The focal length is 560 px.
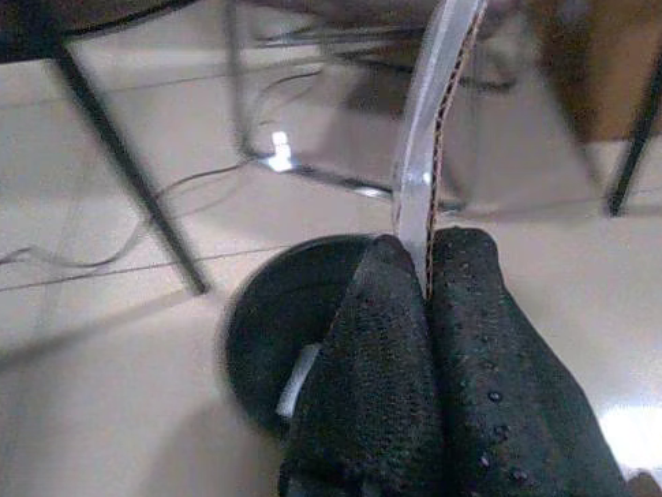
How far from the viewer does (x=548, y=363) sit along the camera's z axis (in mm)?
66

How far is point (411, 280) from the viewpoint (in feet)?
0.254

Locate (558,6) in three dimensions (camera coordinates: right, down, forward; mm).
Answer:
(439, -467, 1015)

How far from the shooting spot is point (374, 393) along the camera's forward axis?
62 millimetres

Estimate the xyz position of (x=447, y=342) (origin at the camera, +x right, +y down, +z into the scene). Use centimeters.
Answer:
(1.4, 1.1, 6.7)

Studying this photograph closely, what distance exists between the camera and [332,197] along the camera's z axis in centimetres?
101.1

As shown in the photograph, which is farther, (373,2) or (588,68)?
(588,68)

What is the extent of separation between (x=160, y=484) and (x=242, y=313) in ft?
1.023

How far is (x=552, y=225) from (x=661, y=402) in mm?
314

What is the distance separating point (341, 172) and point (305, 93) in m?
0.250

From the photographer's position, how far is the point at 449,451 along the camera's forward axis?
6.1 cm

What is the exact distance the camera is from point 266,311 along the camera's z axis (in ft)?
2.141

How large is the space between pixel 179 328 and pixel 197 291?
0.212 feet

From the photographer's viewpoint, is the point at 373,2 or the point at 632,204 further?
the point at 632,204

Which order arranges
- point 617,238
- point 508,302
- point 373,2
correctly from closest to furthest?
1. point 508,302
2. point 373,2
3. point 617,238

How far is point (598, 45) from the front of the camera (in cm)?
89.4

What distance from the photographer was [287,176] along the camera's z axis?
1054 mm

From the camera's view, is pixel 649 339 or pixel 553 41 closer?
pixel 649 339

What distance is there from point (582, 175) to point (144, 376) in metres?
0.802

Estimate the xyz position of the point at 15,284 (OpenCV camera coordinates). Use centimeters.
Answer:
(-52.6, 5.9, 97.5)

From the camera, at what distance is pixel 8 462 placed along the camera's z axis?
81.7 centimetres

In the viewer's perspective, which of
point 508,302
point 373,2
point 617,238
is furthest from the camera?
point 617,238
